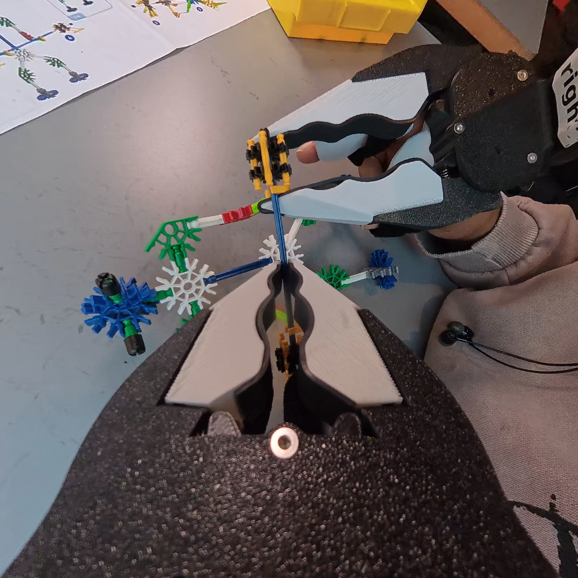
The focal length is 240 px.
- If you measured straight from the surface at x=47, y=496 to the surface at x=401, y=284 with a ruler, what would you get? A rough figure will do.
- 30 centimetres
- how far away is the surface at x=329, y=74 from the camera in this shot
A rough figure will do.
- I'd estimate 32 centimetres.
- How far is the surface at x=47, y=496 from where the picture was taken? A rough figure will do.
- The depth is 13 centimetres.
